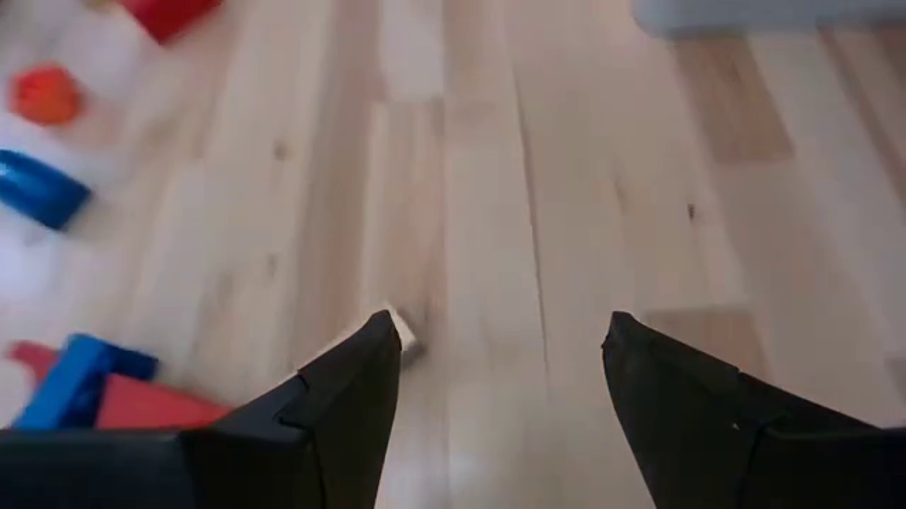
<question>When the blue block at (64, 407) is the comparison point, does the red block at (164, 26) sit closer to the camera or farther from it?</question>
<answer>farther</answer>
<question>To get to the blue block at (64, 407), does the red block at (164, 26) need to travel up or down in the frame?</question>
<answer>down</answer>
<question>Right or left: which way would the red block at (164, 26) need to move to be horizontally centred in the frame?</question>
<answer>right</answer>
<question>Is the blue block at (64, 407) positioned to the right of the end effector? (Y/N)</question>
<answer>N</answer>
